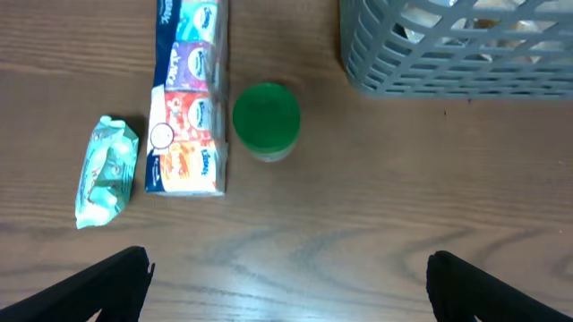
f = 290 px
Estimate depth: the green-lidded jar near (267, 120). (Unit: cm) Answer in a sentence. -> The z-distance from the camera to the green-lidded jar near (267, 120) is 27.8 cm.
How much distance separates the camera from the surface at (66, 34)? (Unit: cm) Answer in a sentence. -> The camera sees the surface at (66, 34) at a depth of 37.2 cm.
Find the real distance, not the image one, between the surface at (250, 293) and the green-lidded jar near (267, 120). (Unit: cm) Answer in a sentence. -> From the surface at (250, 293) to the green-lidded jar near (267, 120) it is 20.0 cm.
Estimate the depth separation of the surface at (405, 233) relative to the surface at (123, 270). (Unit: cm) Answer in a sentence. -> The surface at (405, 233) sits deeper in the scene than the surface at (123, 270), by 26.5 cm.
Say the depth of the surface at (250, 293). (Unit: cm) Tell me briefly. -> The surface at (250, 293) sits 33.2 cm from the camera.
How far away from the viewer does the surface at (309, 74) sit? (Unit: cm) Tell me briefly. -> The depth of the surface at (309, 74) is 37.4 cm.
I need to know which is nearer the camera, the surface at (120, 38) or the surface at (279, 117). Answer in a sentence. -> From the camera's viewpoint, the closer of the surface at (120, 38) and the surface at (279, 117) is the surface at (279, 117).
